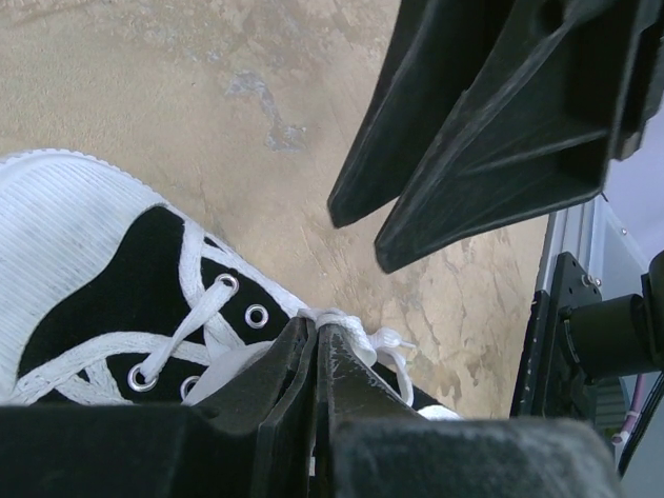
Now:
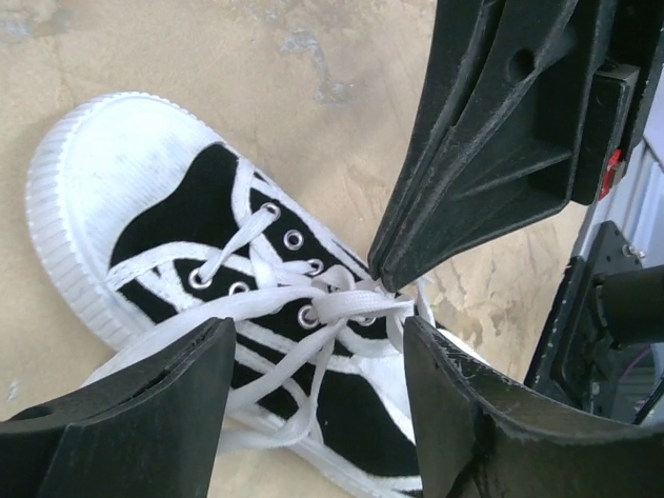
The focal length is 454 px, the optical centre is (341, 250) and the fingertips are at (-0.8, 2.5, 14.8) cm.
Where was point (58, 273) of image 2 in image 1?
out of view
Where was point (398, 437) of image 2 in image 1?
out of view
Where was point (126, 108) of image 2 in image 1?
[39, 170]
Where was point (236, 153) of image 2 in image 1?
[181, 215]
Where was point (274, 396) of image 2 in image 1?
out of view
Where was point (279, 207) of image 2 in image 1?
[237, 278]
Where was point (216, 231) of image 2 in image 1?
[160, 314]
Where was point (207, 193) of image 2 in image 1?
[147, 267]
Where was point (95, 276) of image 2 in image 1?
out of view
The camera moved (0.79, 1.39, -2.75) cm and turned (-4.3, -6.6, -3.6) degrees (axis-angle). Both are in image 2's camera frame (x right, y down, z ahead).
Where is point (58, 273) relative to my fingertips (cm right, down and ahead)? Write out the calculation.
In image 1: out of view, so can't triangulate
Depth by eye ≈ 16.5 cm
Right of the camera = (x − centre x) × depth / focal length = (58 − 341) × 16.5 / 454 = -10.3 cm
Down from the camera = (y − centre y) × depth / focal length = (273 − 250) × 16.5 / 454 = 0.8 cm
From the fingertips = (right, down, depth) − fingertips = (-10.3, 0.8, 16.5) − (-0.8, 2.5, 14.8) = (-9.5, -1.7, 1.7) cm
Between the fingers? no
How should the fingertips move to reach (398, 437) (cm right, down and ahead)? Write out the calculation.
In image 1: out of view, so can't triangulate
Depth by eye ≈ 17.8 cm
Right of the camera = (x − centre x) × depth / focal length = (398 − 341) × 17.8 / 454 = 2.2 cm
Down from the camera = (y − centre y) × depth / focal length = (437 − 250) × 17.8 / 454 = 7.3 cm
From the fingertips = (right, down, depth) − fingertips = (2.2, 7.3, 17.8) − (-0.8, 2.5, 14.8) = (3.0, 4.8, 3.0) cm
Between the fingers? no
